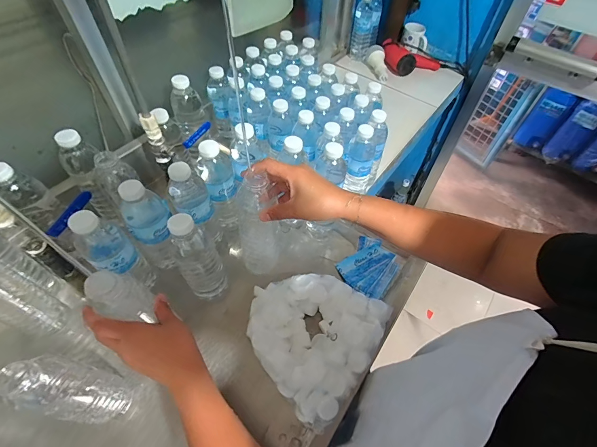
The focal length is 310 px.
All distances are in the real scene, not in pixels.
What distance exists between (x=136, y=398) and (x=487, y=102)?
217.9cm

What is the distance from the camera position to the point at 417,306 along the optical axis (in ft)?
4.805

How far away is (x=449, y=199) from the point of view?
198.7 cm

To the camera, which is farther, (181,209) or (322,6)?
(322,6)

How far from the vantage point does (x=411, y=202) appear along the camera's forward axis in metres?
1.684

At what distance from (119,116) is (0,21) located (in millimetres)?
282

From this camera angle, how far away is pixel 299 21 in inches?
47.53

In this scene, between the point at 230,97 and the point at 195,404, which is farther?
the point at 230,97

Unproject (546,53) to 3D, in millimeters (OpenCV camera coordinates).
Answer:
(756, -517, 897)

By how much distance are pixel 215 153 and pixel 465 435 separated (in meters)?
0.470

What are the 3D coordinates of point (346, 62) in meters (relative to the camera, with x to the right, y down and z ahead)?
(0.182, -0.594, 1.137)

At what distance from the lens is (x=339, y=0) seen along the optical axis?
1.066 m

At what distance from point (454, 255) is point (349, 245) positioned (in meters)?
0.270

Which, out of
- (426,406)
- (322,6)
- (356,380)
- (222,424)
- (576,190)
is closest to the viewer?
(426,406)

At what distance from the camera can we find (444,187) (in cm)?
201.0

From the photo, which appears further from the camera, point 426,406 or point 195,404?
point 195,404

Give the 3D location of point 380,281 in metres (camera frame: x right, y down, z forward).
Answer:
(0.159, 0.112, 0.586)

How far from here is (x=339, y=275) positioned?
606 millimetres

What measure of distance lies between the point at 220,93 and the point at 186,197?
0.358 metres

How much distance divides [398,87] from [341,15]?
33.3 centimetres

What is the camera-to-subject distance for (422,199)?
199.1cm

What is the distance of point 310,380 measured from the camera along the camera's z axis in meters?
0.448

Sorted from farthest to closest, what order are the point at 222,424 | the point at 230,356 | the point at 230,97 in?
the point at 230,97 → the point at 230,356 → the point at 222,424
